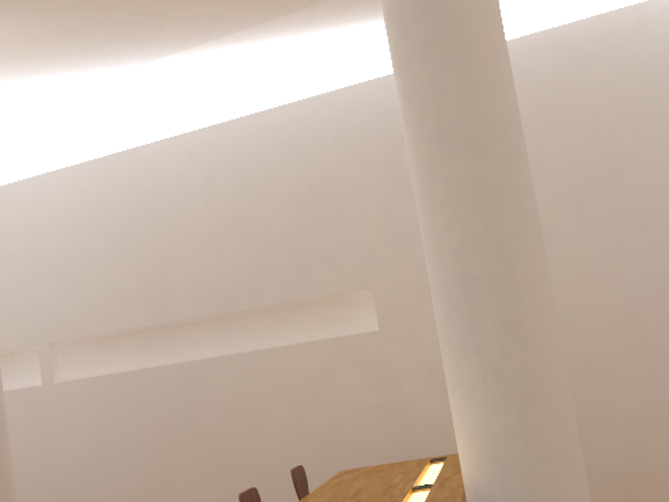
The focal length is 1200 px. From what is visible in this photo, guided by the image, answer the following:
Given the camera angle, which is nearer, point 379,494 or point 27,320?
point 379,494

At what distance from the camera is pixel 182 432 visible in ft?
24.7

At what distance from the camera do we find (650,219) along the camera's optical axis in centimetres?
728

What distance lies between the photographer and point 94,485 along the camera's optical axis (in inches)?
298

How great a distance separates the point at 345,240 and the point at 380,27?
4.42ft

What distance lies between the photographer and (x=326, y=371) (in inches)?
293

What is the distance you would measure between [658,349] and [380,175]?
1964 mm

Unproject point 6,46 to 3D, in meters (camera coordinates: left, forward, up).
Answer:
(1.85, 6.71, 1.15)

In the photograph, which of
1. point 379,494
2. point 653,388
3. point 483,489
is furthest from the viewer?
point 653,388

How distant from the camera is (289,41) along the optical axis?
745 cm

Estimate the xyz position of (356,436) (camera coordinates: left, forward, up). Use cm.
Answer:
(-13, 739, -113)

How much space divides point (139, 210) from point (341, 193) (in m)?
1.31

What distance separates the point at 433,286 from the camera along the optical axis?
170 inches

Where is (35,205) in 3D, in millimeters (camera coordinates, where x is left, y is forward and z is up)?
(1952, 7801, 297)

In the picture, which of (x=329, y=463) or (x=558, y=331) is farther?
(x=329, y=463)

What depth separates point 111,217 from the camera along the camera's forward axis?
304 inches

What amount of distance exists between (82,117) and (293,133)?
1.47 m

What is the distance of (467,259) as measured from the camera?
13.7 ft

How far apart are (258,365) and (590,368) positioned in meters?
2.02

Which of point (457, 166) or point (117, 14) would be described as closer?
point (457, 166)

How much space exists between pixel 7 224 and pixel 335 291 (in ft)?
7.26

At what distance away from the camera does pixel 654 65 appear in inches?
289

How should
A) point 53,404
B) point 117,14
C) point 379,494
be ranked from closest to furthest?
point 379,494
point 117,14
point 53,404
